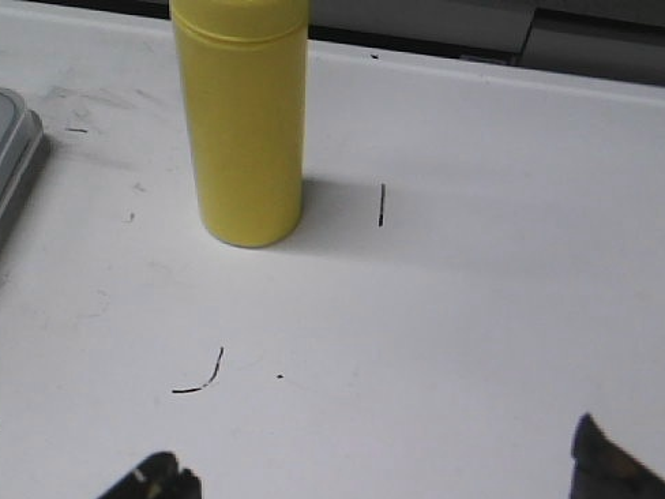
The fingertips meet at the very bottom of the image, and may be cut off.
From the wrist camera view, how far is the bottle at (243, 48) from the fingertips, in cm? Just the number.
24

